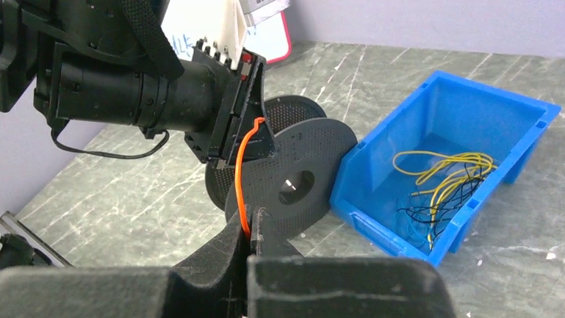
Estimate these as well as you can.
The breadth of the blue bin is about 15.5 cm.
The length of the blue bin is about 25.3 cm.
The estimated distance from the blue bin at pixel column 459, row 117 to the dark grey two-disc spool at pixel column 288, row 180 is 27.4 cm.
